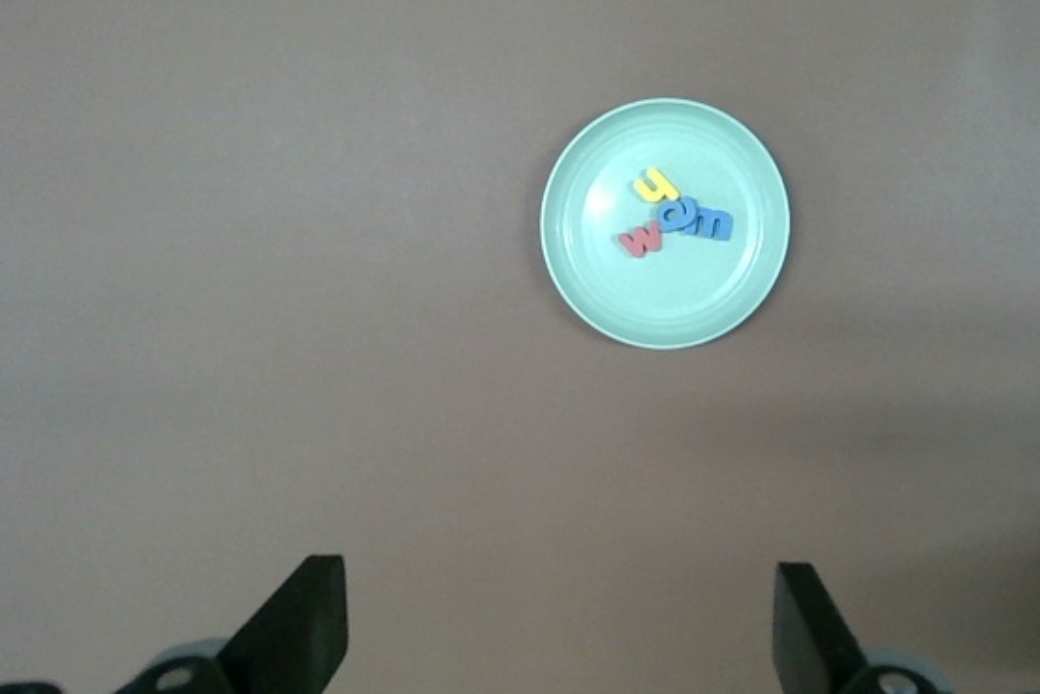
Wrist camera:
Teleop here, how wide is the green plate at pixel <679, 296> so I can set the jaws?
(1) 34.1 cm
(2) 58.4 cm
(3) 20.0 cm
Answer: (3)
